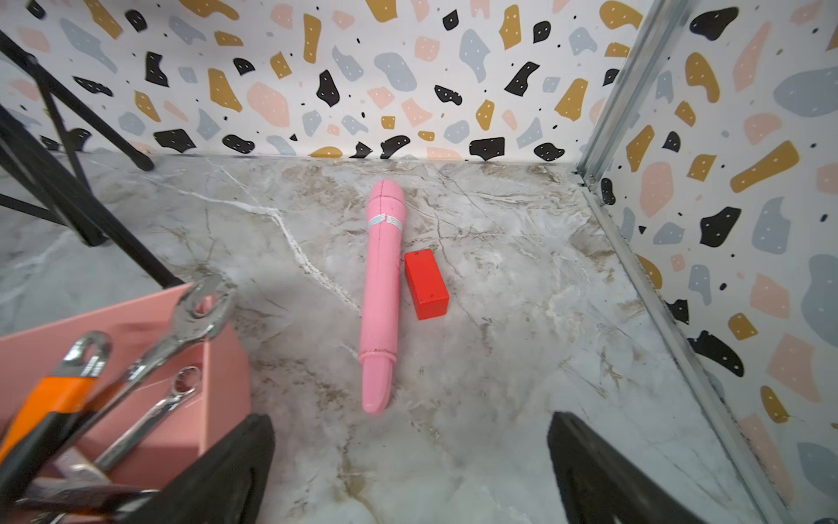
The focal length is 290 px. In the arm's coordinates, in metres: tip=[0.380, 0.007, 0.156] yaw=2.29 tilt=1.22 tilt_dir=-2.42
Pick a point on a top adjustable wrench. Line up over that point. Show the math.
Top adjustable wrench: pixel (202, 313)
Going straight down, the gripper lands at: (414, 495)
Offset right in the image ~ -0.129 m
Offset up in the image ~ 0.070 m
Image right, in the arm's axes = (cos(yaw), sin(yaw)) = (cos(2.29), sin(2.29)) = (-0.659, 0.752)
Image up, in the arm's axes = (-sin(yaw), cos(yaw)) = (-0.752, -0.659)
Move = offset right * image right + offset up * image up = -0.129 * (-0.659, 0.752) + 0.070 * (-0.752, -0.659) = (0.032, -0.143) m
Goal = tip + move = (0.380, 0.007) + (0.032, -0.143) = (0.412, -0.136) m
Length of the move = sqrt(0.032**2 + (-0.143)**2) = 0.147 m
Lined up already (within 0.02 m)? 0.147 >= 0.02, so no
